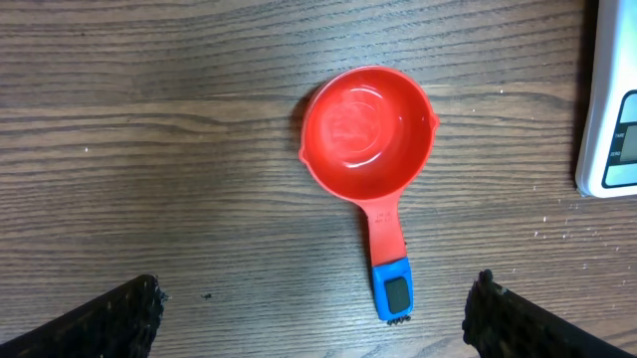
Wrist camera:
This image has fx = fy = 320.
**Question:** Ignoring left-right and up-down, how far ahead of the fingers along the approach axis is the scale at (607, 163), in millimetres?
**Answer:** 96

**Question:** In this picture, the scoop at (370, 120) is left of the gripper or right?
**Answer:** right

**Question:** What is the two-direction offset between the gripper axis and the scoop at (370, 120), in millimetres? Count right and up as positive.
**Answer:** (28, 24)

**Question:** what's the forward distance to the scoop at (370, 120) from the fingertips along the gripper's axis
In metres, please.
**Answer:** 0.100

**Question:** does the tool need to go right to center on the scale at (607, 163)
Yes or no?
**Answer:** yes

